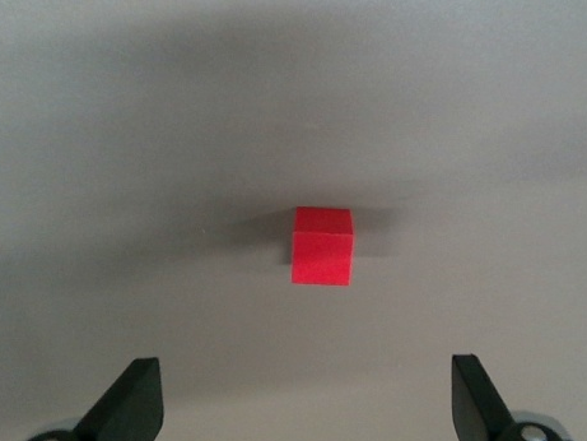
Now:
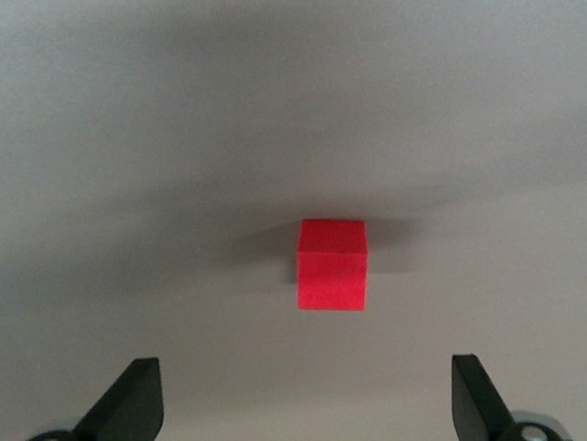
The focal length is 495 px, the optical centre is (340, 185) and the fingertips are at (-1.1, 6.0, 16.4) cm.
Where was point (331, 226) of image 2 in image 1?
[321, 213]
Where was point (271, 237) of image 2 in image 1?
[267, 222]
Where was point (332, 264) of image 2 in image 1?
[323, 244]
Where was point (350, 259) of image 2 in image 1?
[339, 239]
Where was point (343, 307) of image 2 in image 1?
[333, 282]
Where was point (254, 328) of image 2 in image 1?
[249, 306]
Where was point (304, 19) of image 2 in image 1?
[305, 34]
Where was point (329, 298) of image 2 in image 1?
[320, 274]
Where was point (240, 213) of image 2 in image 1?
[240, 200]
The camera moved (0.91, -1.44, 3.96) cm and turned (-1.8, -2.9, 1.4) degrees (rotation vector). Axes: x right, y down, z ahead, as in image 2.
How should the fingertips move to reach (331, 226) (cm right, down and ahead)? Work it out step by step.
In image 1: (321, 213)
Lens distortion: small
Without the rotation = (321, 213) rotated by (1.8, 2.9, -1.4) degrees = (347, 198)
Disparity in y = 198 − 226 = -28 px
Pixels from centre = 198 − 185 = 13 px
Depth = (focal length × move down − pixels from centre × move ahead) / disparity = (495 × (-1.44) − 13 × 3.96) / (-28) = (-712.8 − 51.48) / (-28) = -764.28 / (-28) = 27.3 cm
Right of the camera = (x − centre x) × depth / focal length = (331 − 340) × 27.3 / 495 = -0.5 cm
Down from the camera = (y − centre y) × depth / focal length = (226 − 185) × 27.3 / 495 = 2.3 cm
From the fingertips = (right, down, depth) − fingertips = (-0.5, 2.3, 27.3) − (-1.1, 6.0, 16.4) = (0.6, -3.7, 10.9) cm
If I closed now, would that point be between the fingertips? no
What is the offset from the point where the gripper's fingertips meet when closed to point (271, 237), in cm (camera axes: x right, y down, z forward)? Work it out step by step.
In image 1: (267, 222)
Lens distortion: small
Without the rotation = (267, 222) rotated by (1.8, 2.9, -1.4) degrees = (293, 208)
Disparity in y = 208 − 237 = -29 px
Pixels from centre = 208 − 185 = 23 px
Depth = (focal length × move down − pixels from centre × move ahead) / disparity = (495 × (-1.44) − 23 × 3.96) / (-29) = (-712.8 − 91.08) / (-29) = -803.88 / (-29) = 27.7 cm
Right of the camera = (x − centre x) × depth / focal length = (271 − 340) × 27.7 / 495 = -3.9 cm
Down from the camera = (y − centre y) × depth / focal length = (237 − 185) × 27.7 / 495 = 2.9 cm
From the fingertips = (right, down, depth) − fingertips = (-3.9, 2.9, 27.7) − (-1.1, 6.0, 16.4) = (-2.8, -3.1, 11.3) cm
If I closed now, would that point be between the fingertips? no
